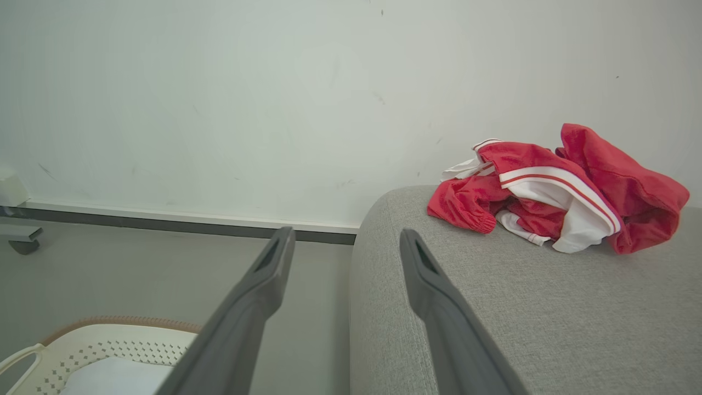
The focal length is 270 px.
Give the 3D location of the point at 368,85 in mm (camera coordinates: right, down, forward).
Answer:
(40, -294, 594)

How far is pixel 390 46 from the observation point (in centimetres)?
55.2

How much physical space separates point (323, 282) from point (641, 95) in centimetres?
89.6

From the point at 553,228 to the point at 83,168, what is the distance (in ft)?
3.483

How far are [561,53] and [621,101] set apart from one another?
21.0 cm

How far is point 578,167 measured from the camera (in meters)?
0.270

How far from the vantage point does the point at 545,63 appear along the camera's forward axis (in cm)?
56.0

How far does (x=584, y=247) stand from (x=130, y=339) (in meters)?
0.647

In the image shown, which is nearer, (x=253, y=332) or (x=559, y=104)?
(x=253, y=332)

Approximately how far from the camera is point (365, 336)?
0.318 metres

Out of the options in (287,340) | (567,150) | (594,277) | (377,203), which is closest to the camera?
(594,277)

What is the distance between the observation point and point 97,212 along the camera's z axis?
0.770 metres

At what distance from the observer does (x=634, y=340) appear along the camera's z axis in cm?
20.3

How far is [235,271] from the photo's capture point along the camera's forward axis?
0.711 meters

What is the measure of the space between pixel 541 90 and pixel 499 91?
0.319 feet

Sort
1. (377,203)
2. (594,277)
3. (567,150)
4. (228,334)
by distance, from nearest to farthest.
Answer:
(228,334) < (594,277) < (567,150) < (377,203)

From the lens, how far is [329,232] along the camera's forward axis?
80.6 cm

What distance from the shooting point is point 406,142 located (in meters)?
0.664

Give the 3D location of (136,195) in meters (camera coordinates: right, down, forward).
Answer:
(-0.616, -0.064, 0.754)

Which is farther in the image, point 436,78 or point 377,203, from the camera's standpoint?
point 436,78

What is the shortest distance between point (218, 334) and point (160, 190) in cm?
85.4

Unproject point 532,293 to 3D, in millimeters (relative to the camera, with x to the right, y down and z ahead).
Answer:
(174, 72, 250)
